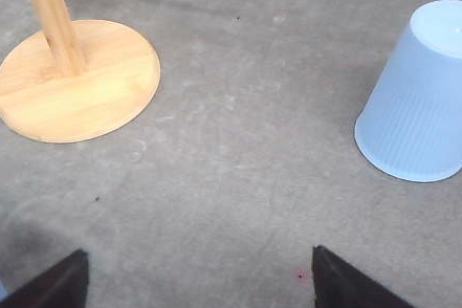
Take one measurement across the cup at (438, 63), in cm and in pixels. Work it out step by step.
Physical size ≈ 12.8 cm
Opposite edges: (398, 177), (461, 1)
Apparent size = √((461 − 398)² + (177 − 1)²) = 187 px
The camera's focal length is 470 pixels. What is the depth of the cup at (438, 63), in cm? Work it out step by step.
Distance from the camera = focal length × physical size ÷ apparent size = 470 × 12.8 ÷ 187 = 32.2 cm
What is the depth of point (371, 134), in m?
0.359
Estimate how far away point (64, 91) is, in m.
0.414
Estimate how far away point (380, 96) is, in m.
0.341
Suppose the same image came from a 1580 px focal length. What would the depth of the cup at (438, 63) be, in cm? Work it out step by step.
Distance from the camera = focal length × physical size ÷ apparent size = 1580 × 12.8 ÷ 187 = 108.1 cm
